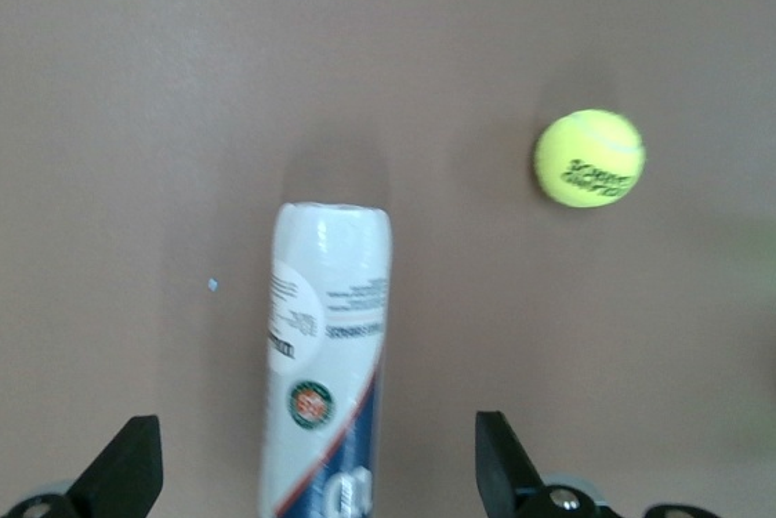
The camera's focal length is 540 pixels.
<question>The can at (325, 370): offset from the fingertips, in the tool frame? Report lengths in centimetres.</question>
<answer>The hand-frame displacement from the fingertips to the can at (325, 370) is 0.5 centimetres to the left, 4.3 centimetres down and 14.9 centimetres forward.</answer>
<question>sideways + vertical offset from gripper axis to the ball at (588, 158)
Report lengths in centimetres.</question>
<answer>Move the gripper 16.7 centimetres to the right and 8.3 centimetres up.</answer>
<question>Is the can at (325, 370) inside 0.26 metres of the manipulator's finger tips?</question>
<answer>Yep.</answer>
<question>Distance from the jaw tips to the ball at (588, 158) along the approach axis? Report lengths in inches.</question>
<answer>7.7 inches forward.</answer>
